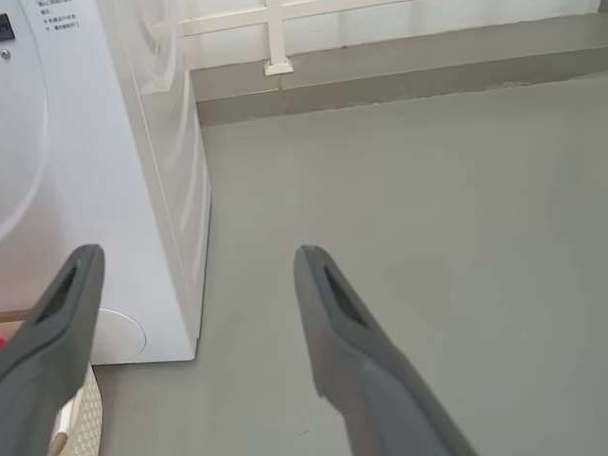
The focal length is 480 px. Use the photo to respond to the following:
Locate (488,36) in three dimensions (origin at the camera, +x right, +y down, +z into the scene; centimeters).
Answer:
(48.0, -51.8, 144.7)

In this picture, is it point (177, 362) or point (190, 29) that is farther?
point (190, 29)

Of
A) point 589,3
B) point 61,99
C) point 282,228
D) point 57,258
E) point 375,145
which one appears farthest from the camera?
point 589,3

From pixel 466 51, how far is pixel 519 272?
31.06 inches

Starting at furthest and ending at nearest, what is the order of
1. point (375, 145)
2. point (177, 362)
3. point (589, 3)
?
point (589, 3), point (375, 145), point (177, 362)

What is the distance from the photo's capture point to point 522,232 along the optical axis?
2.872 ft

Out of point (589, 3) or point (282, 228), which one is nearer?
point (282, 228)

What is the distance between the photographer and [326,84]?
1298 millimetres

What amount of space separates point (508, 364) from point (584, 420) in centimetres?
9.3

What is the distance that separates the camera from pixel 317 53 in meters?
1.50

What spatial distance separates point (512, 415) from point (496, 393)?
1.16 inches

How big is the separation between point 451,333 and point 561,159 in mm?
514

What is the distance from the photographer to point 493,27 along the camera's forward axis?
4.912 ft

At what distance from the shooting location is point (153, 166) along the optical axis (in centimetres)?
50.9

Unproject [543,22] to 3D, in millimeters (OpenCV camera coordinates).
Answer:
(633, -558, 1482)

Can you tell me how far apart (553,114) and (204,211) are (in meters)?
0.81

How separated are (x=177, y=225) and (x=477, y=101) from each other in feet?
3.06

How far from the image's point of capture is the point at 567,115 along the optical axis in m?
1.18

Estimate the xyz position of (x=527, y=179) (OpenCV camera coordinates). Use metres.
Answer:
(0.392, -0.089, 0.999)

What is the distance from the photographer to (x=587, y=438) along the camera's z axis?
1.934 feet

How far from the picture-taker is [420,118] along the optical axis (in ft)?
4.07

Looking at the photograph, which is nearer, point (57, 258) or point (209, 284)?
point (57, 258)

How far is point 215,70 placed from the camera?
1436mm
